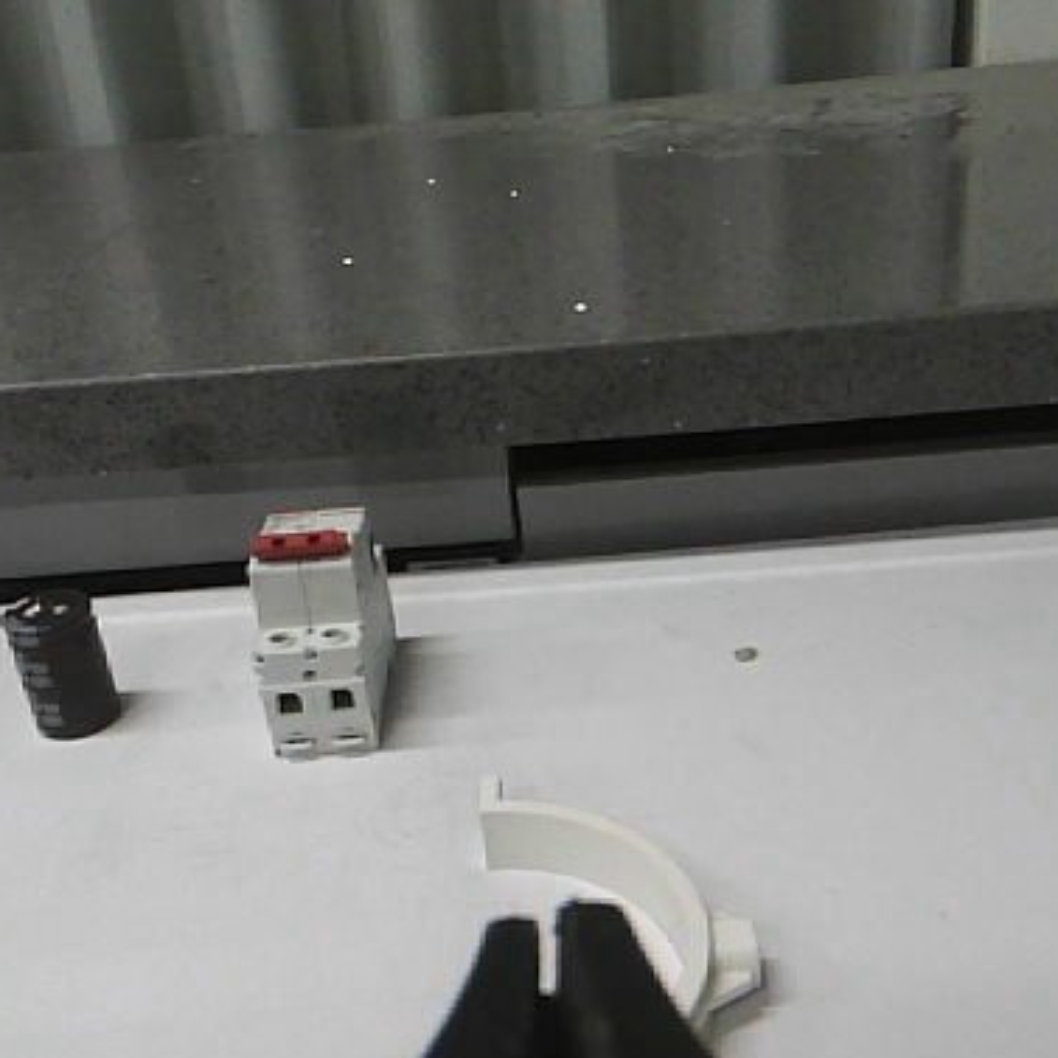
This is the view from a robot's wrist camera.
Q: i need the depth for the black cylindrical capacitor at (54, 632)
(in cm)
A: 47.8 cm
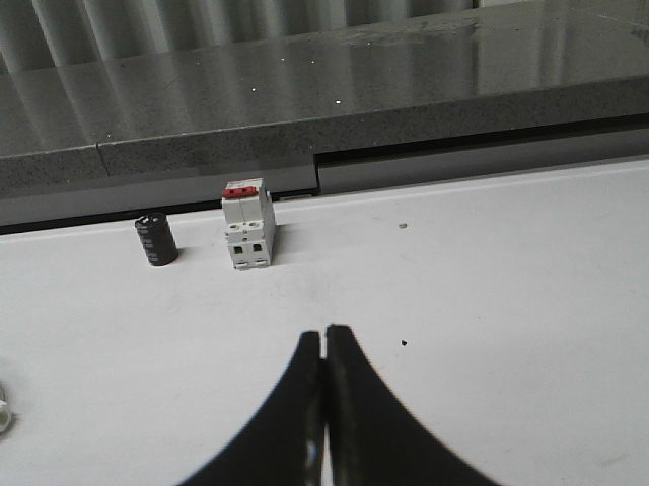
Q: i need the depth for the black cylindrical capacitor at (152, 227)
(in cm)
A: 47.7 cm
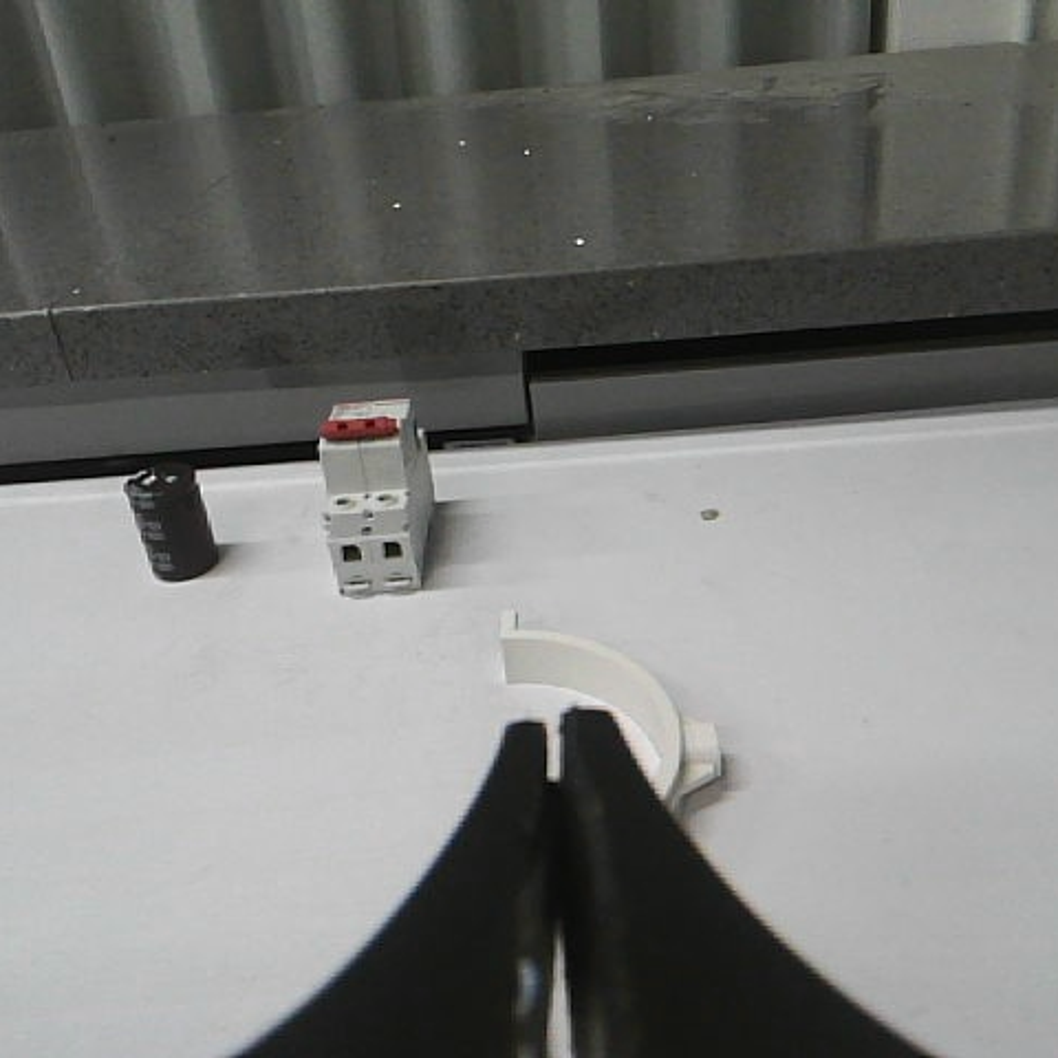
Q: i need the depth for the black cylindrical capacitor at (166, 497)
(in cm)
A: 47.8 cm
